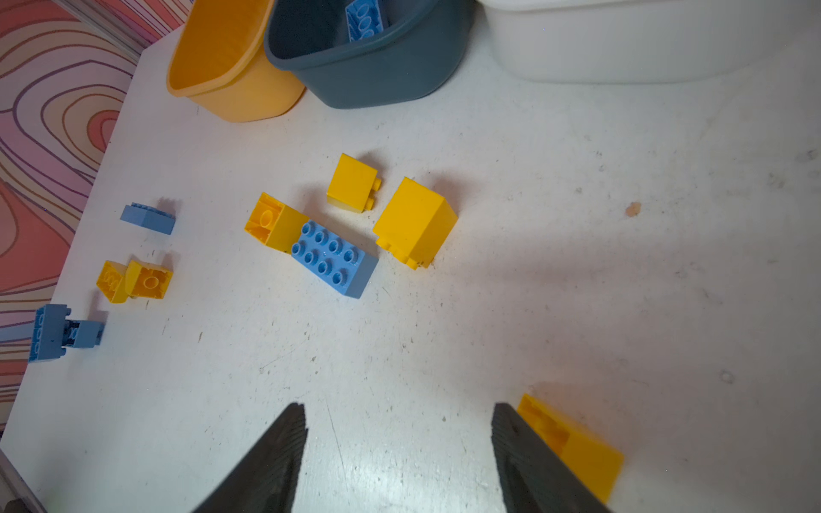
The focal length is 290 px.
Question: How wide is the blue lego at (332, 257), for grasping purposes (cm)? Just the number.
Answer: 3.0

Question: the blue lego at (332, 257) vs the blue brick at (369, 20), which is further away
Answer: blue brick

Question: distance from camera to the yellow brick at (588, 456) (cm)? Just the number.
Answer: 11.4

